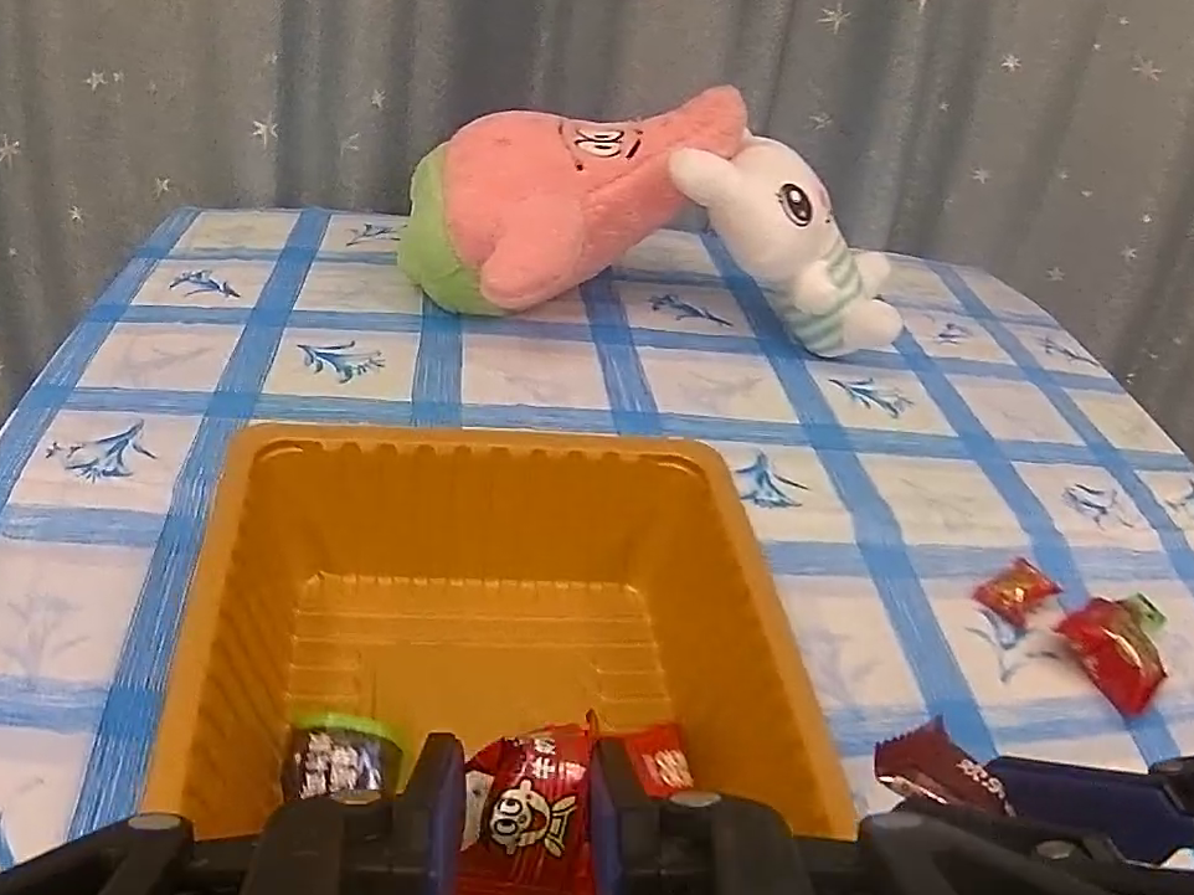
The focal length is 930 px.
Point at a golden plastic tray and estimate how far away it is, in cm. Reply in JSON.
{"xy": [475, 584], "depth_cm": 42.3}
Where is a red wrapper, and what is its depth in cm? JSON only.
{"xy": [1110, 646], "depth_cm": 39.2}
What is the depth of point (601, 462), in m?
0.407
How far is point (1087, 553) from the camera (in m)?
0.486
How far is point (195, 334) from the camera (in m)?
0.576
